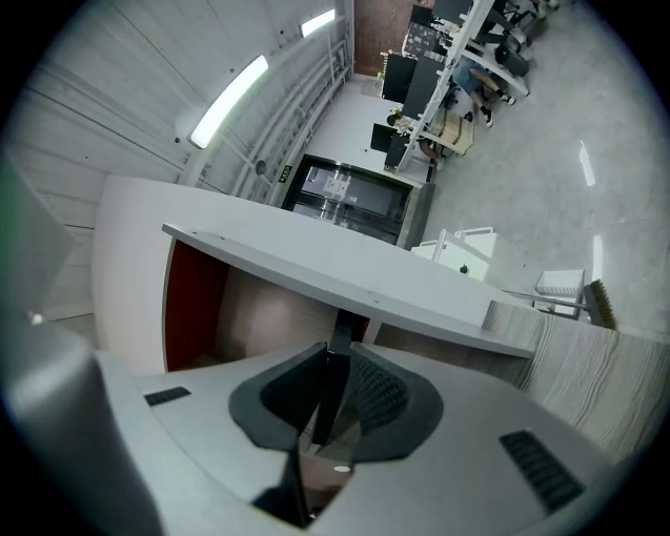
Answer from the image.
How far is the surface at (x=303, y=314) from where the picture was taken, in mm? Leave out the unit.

268

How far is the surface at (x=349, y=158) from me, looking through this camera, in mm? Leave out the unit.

2673

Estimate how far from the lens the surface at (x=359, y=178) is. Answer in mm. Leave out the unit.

2773

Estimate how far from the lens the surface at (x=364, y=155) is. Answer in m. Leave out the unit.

2.637

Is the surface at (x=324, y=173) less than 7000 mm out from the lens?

yes

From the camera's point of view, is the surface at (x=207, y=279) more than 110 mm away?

yes

